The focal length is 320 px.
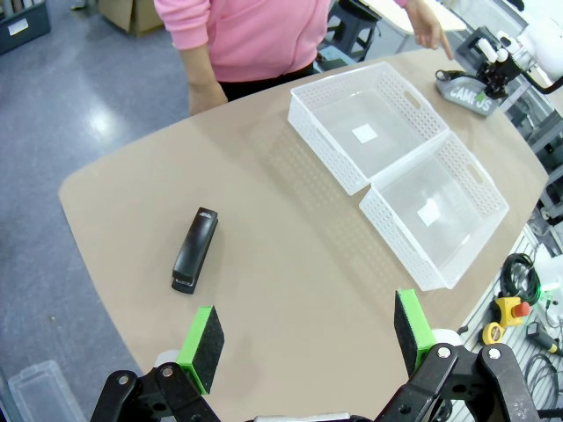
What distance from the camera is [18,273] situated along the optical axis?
108.6 centimetres

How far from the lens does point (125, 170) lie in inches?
18.76

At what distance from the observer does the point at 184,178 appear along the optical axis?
19.54 inches

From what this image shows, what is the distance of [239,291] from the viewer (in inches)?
17.52

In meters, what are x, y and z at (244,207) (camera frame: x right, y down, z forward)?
(-0.059, -0.014, 0.501)

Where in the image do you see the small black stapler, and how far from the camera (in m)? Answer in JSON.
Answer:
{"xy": [194, 250], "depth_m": 0.402}

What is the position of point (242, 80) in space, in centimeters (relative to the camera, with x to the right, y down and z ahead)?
(-10.2, -34.6, 76.2)

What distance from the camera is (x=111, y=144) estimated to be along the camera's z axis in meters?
1.47

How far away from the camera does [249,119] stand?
0.57 m

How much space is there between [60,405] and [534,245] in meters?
1.90

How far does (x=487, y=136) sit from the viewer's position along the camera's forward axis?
2.516ft

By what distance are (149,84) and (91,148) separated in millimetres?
542

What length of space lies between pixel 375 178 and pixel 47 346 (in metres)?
1.40

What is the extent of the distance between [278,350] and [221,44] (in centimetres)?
61.5

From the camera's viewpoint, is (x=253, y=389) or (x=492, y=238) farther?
(x=492, y=238)

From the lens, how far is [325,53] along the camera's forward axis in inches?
57.31

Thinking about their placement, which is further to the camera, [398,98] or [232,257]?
[398,98]
